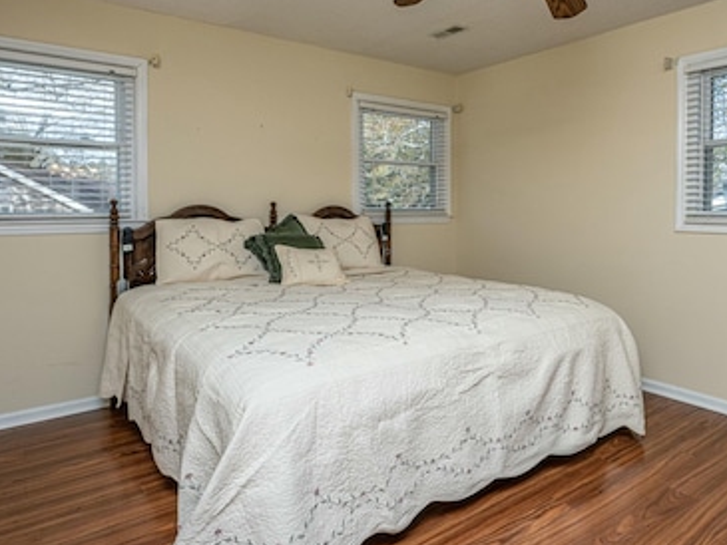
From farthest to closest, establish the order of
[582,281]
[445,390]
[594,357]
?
[582,281] → [594,357] → [445,390]

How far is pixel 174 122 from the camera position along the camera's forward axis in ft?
11.4

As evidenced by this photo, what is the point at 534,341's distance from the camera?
7.42 ft

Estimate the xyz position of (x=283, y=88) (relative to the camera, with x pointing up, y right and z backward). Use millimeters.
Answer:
(1326, -551, -3834)

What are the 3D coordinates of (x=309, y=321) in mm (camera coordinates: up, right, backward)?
(-193, -210, -2347)

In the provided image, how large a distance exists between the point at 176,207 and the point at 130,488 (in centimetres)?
171

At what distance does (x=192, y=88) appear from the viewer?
350 cm

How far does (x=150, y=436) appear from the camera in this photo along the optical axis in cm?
258

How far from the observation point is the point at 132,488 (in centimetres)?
246

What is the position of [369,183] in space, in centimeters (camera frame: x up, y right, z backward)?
(73, 7, -435)

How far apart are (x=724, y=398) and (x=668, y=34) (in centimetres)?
217

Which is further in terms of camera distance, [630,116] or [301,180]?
[301,180]

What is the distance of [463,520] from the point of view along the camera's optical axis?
2.08 metres

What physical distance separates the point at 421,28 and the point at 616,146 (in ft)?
4.95

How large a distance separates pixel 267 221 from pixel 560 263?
2.12 metres

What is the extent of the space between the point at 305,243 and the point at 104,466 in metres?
1.54

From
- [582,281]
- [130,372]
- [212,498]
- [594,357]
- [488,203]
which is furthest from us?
[488,203]

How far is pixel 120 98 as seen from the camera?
3330 millimetres

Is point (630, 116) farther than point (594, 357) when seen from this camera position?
Yes

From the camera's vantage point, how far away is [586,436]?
244cm

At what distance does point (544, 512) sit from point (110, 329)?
2.45m

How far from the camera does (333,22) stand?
11.1 feet

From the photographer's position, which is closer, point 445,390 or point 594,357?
point 445,390
